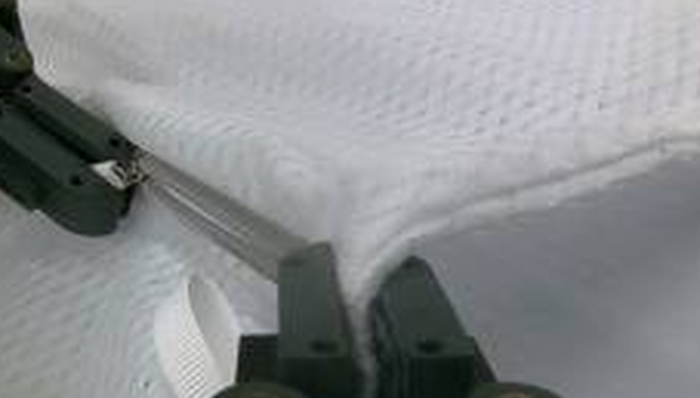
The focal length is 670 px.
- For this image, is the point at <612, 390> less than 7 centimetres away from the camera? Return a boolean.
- False
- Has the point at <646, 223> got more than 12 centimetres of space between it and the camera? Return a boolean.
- True
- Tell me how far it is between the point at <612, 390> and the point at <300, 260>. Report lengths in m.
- Around 0.106 metres, point to point.
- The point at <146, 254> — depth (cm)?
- It's about 19.8 centimetres away.
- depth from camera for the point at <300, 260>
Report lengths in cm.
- Roughly 10.8 centimetres.
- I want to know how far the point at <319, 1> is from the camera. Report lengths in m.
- 0.297 metres or so.
